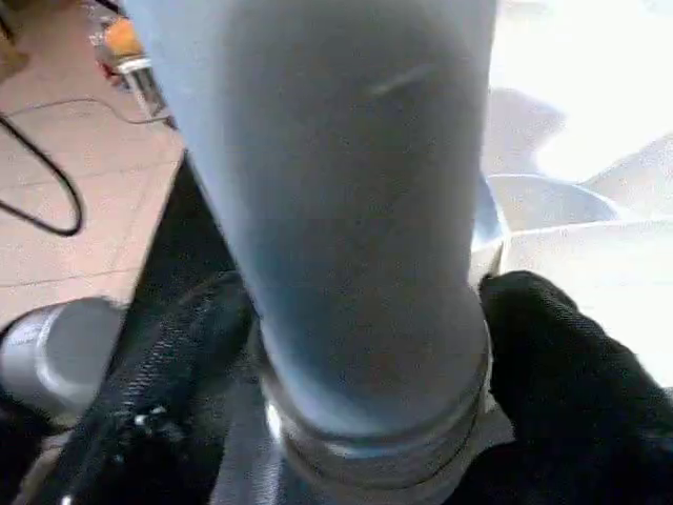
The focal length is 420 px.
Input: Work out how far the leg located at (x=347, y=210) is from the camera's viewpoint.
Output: The photo places the leg located at (x=347, y=210) at a depth of 5.3cm.
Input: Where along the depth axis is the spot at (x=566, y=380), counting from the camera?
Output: Looking through the camera, the spot at (x=566, y=380) is about 6.8cm away.
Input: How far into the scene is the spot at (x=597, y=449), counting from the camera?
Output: The distance from the camera to the spot at (x=597, y=449) is 6.1cm.
